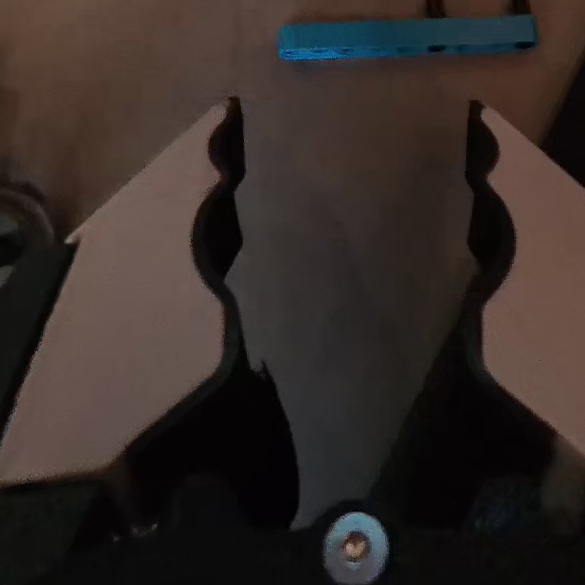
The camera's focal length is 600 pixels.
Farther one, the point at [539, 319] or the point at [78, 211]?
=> the point at [78, 211]
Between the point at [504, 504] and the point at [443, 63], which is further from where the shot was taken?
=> the point at [443, 63]
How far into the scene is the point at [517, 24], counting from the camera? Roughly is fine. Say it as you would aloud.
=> fourteen centimetres
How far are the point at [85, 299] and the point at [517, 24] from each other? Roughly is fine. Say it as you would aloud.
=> thirteen centimetres
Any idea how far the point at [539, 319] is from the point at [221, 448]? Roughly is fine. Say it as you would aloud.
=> four centimetres
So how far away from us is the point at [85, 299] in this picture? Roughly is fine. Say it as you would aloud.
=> nine centimetres
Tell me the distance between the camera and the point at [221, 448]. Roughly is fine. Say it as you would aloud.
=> eight centimetres
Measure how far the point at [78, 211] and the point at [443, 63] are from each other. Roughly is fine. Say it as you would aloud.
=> eleven centimetres
